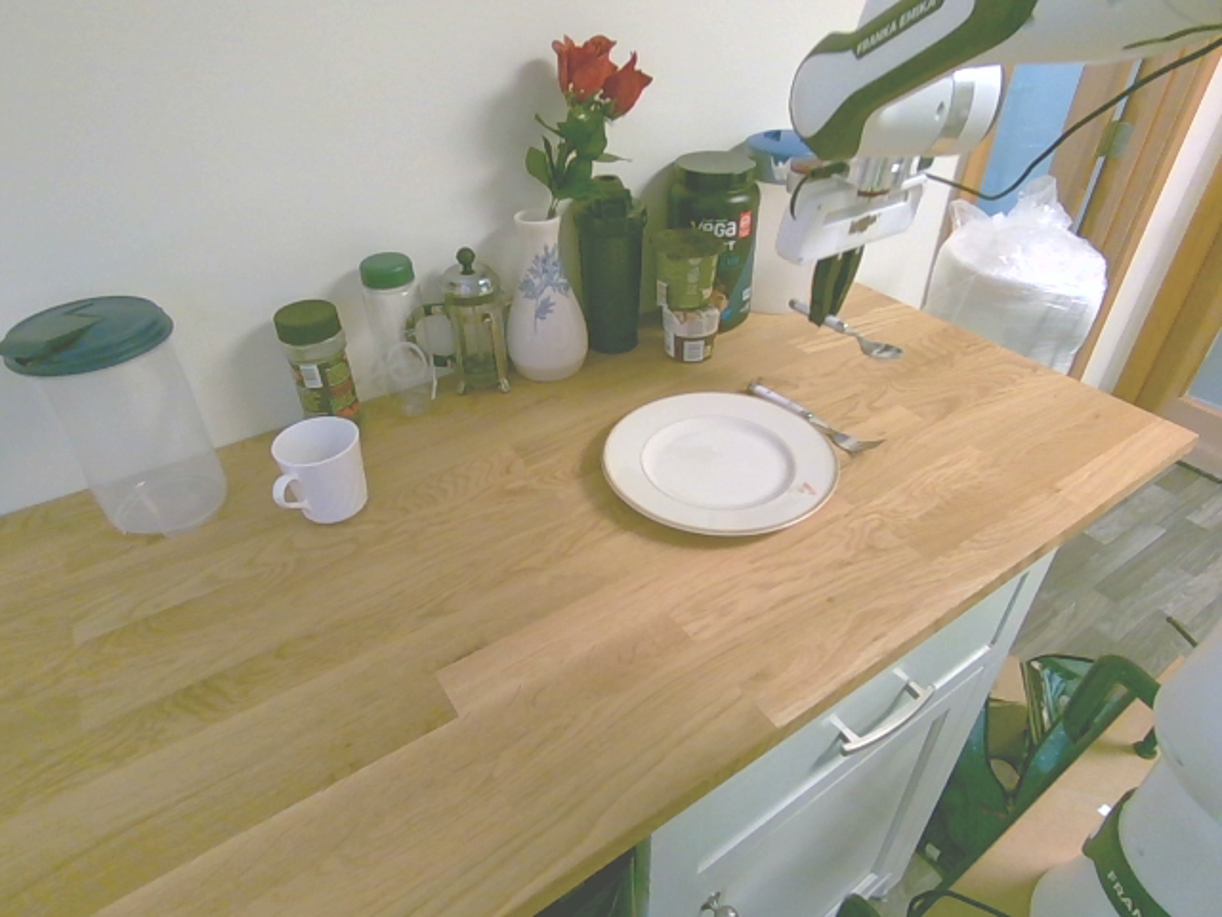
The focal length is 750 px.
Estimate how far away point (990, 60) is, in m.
0.498
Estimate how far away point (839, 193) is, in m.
0.762
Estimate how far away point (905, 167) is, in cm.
75.9
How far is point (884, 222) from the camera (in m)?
0.838
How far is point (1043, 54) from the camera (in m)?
0.478
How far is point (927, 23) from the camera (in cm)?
51.5
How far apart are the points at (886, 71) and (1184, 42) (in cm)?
18.1
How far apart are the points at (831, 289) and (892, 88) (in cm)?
32.3
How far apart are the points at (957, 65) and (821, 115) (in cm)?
12.8
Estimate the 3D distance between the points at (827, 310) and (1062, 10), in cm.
44.7
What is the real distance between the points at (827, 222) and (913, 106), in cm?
17.0
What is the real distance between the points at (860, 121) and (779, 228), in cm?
18.3
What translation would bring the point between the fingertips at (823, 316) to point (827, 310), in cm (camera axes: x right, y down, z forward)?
-0.2, -0.3, -2.2
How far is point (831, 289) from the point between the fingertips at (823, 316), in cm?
4.8
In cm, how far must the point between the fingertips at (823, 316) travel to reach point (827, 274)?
6.7
